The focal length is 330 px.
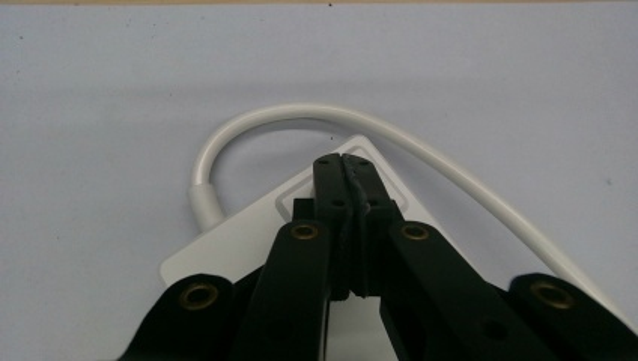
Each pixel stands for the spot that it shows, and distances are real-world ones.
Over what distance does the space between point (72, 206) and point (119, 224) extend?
0.068 feet

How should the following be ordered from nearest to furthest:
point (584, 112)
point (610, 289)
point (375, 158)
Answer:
point (375, 158) → point (610, 289) → point (584, 112)

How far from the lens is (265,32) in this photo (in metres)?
0.166

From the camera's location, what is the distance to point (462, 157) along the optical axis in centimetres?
15.1

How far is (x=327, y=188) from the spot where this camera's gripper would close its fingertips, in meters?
0.024

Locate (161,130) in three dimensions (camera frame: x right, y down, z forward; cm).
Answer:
(-7.0, -2.2, 14.4)

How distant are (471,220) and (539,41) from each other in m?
0.115

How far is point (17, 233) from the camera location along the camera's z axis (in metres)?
0.125

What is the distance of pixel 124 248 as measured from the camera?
126 millimetres

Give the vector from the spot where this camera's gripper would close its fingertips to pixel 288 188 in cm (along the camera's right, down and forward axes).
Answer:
(-2.0, 0.1, 0.0)

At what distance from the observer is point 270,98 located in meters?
0.153

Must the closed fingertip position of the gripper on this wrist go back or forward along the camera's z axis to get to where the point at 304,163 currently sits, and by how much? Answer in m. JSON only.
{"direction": "forward", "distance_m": 0.033}

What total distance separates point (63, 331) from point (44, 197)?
53 mm

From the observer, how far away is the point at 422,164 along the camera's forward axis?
147mm

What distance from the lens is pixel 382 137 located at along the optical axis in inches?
5.87

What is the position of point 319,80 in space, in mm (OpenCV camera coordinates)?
(0, -49, 159)

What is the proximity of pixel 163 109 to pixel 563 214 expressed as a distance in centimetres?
18.7

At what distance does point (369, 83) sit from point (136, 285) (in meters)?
0.134

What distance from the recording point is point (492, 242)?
0.454ft

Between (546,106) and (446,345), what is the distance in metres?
0.161

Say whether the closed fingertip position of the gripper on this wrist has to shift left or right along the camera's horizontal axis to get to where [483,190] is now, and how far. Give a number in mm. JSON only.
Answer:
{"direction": "right", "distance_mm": 51}

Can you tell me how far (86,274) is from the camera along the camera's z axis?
122 mm

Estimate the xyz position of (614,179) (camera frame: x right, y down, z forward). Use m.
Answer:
(0.140, -0.001, 0.153)

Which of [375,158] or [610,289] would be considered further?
[610,289]

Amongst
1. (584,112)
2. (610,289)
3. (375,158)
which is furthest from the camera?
(584,112)
